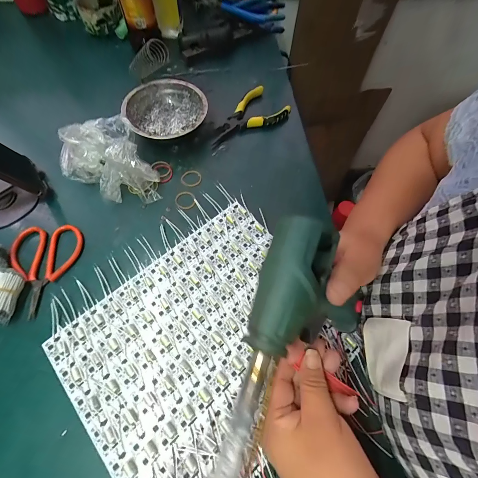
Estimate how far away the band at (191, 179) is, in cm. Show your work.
Opposite edges: (180, 178), (202, 178)
Physical size parallel to the image plane ~ 3.2 cm
Apparent size = 202 - 180 = 22 px
Focal length ~ 250 px
Distance = focal length * physical size / apparent size = 250 * 3.2 / 22 = 36.4 cm
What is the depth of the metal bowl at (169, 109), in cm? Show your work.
Opposite edges: (120, 109), (207, 109)
Physical size parallel to the image plane ~ 14.1 cm
Apparent size = 207 - 120 = 87 px
Distance = focal length * physical size / apparent size = 250 * 14.1 / 87 = 40.5 cm
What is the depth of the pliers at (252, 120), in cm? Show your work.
Opposite edges: (214, 140), (290, 113)
Physical size parallel to the image plane ~ 13.5 cm
Apparent size = sqrt((290 - 214)**2 + (140 - 113)**2) = 81 px
Distance = focal length * physical size / apparent size = 250 * 13.5 / 81 = 41.7 cm
